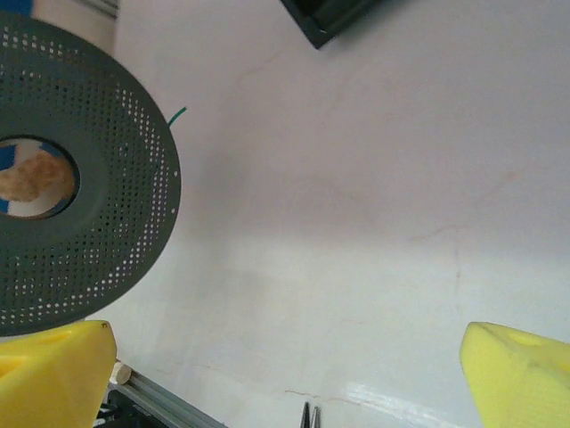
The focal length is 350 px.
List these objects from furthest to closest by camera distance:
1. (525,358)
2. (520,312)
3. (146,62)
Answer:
(146,62)
(520,312)
(525,358)

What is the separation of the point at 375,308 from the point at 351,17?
0.812 ft

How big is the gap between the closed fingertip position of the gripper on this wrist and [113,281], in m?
0.203

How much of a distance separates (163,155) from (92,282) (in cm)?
10.5

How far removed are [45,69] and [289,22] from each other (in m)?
0.259

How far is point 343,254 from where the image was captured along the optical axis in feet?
1.022

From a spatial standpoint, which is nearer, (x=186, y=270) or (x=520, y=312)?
(x=520, y=312)

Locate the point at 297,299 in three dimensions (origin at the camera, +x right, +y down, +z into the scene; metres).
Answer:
(0.013, 0.083, 0.341)

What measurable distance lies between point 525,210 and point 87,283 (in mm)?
299

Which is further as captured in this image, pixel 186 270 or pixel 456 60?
pixel 186 270

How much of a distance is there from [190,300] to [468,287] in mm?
334

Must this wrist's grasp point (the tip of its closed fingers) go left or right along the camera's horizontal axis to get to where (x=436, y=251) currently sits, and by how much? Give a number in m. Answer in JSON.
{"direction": "right", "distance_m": 0.113}

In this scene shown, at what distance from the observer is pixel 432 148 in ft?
0.883

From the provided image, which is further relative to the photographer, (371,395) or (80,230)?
(371,395)

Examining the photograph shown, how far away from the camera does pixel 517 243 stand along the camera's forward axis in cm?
22.6

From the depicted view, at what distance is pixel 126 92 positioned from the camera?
25.0 cm

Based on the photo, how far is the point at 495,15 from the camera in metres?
0.249

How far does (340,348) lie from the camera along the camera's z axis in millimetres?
304

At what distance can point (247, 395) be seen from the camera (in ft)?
1.218

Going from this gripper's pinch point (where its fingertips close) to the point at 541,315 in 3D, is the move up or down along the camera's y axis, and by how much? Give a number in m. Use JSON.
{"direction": "down", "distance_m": 0.029}

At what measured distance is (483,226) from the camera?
24.1 centimetres

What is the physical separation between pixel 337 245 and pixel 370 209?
4.5 centimetres

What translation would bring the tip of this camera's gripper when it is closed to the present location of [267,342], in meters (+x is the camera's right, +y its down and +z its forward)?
(-0.017, 0.099, 0.266)

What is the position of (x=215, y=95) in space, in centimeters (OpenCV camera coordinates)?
(-9.1, -15.7, 46.5)

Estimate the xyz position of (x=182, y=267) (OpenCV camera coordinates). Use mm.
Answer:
(-137, 73, 473)

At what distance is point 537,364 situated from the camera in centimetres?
6.9

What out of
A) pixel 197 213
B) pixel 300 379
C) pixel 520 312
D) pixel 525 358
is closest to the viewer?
pixel 525 358
